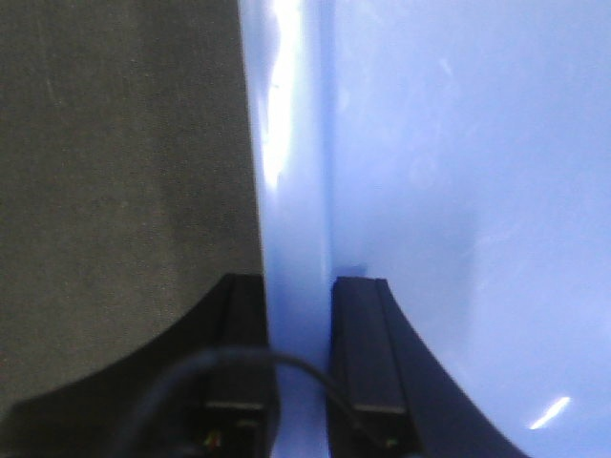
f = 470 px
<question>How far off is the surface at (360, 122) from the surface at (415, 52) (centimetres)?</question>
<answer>2.3 cm.</answer>
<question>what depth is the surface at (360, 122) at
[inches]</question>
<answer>5.2 in.</answer>
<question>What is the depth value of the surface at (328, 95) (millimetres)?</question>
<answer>128 mm.</answer>
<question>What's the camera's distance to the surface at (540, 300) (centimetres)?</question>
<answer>14.5 cm.</answer>
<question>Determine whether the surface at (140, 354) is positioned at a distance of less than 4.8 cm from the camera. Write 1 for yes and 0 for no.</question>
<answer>0</answer>
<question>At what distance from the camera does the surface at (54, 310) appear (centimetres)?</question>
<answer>27.8 cm.</answer>
